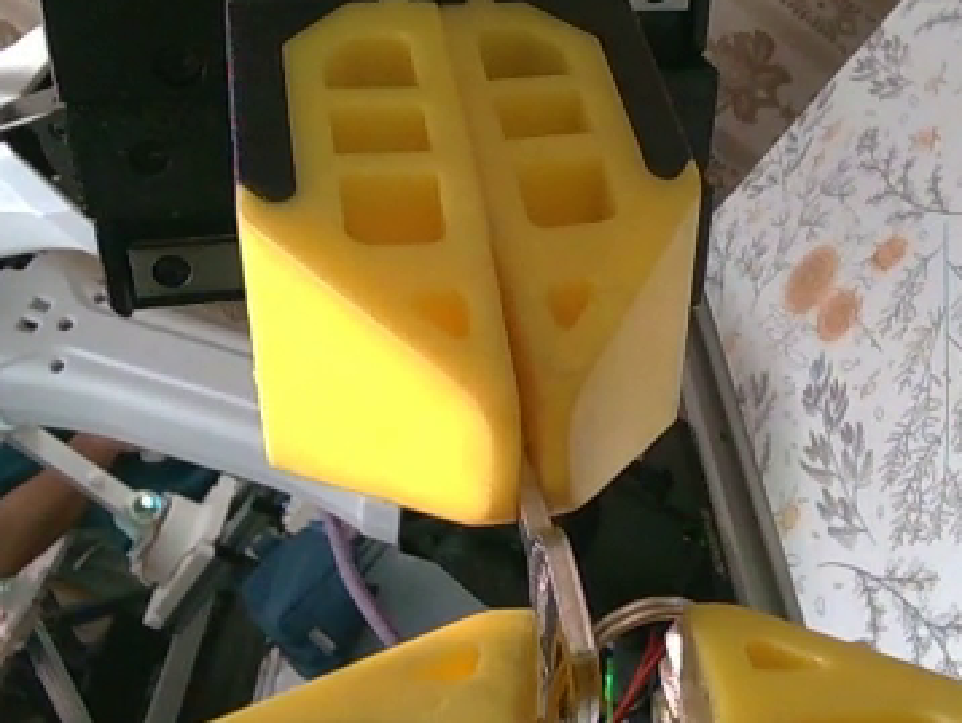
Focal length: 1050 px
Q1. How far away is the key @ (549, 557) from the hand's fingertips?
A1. About 1.0 cm straight-line.

